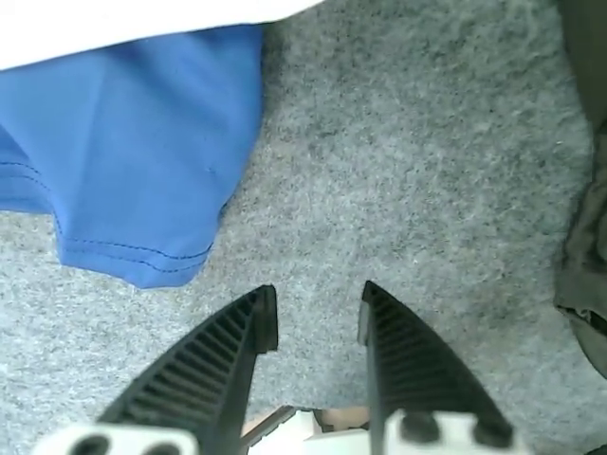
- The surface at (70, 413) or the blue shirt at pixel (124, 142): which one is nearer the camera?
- The blue shirt at pixel (124, 142).
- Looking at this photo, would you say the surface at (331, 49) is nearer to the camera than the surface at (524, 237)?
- Yes.
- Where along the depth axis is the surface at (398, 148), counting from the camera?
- Looks like 17.1 cm.
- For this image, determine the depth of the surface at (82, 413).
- Approximately 24.3 cm.
